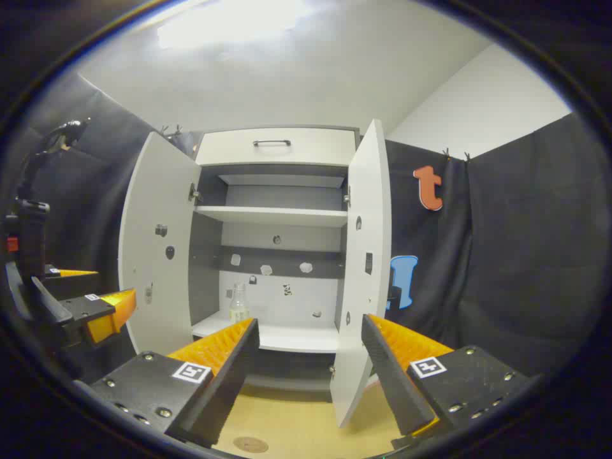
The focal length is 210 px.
the bottle located at (238, 303) camera distance:
583 millimetres
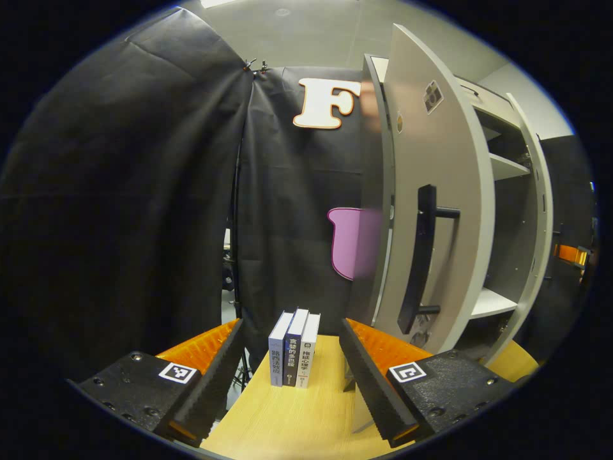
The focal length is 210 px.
the long black handle located at (421, 262) camera distance:
137 millimetres
